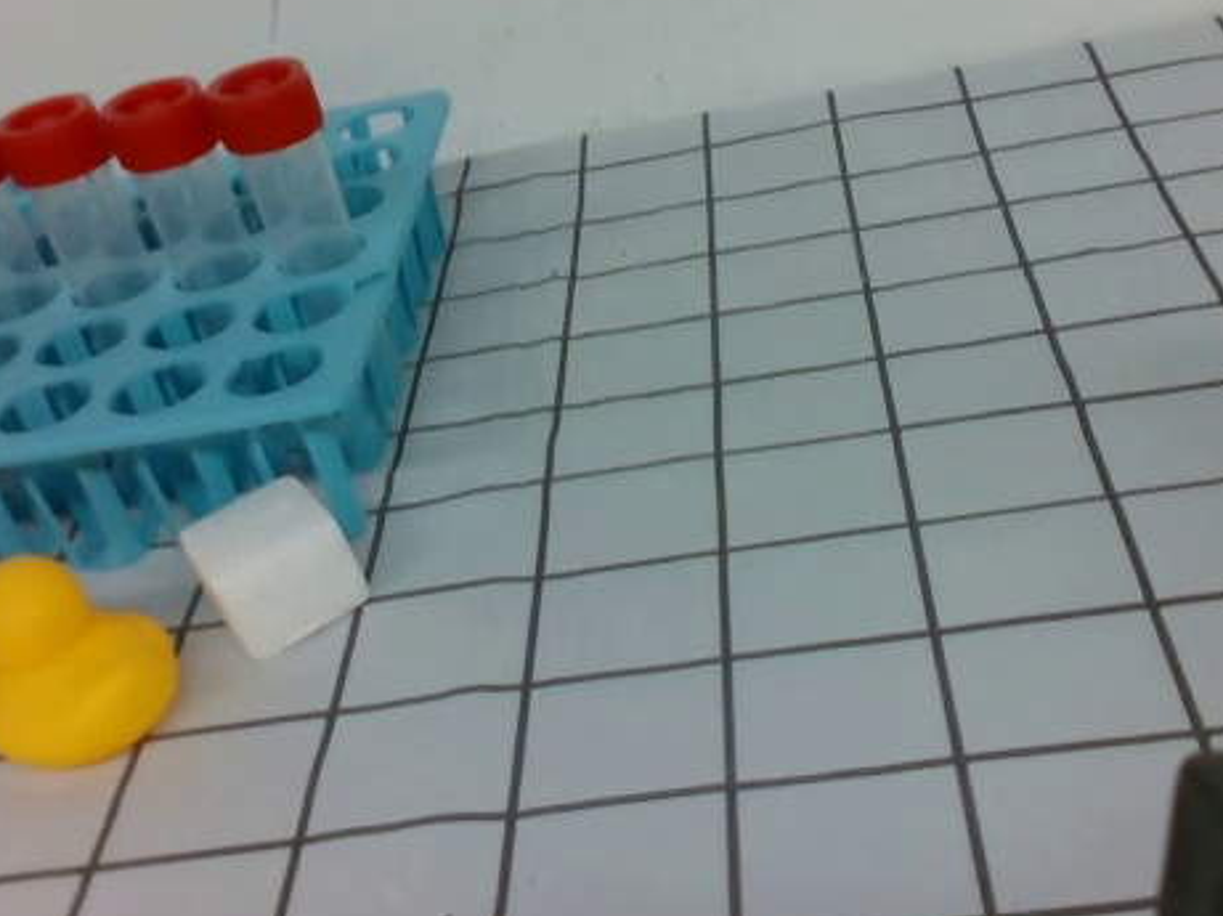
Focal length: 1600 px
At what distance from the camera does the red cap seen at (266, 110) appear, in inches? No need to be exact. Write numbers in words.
Fifteen inches.
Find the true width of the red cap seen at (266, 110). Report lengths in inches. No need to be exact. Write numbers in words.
One inch.
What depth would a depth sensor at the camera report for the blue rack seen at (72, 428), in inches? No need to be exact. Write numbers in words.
Fourteen inches.
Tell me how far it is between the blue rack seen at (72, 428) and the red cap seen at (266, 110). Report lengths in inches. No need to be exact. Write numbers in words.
Three inches.
